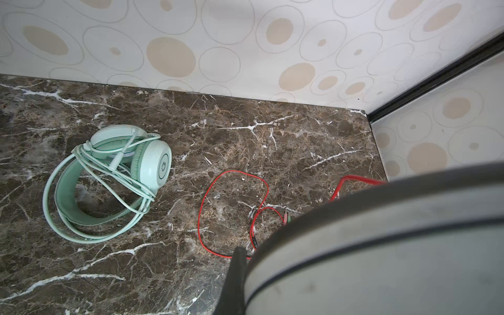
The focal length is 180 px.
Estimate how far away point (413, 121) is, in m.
0.623
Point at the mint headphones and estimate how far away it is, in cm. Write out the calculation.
Location: (147, 175)
Endpoints: (72, 150), (142, 216)
Apparent size = sqrt((142 - 72)^2 + (216 - 150)^2) = 96 px
Real size: about 17.2 cm
Distance from the camera = focal length * real size / apparent size = 180 * 17.2 / 96 = 32.2 cm
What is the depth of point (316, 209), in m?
0.062
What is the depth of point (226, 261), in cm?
40.5
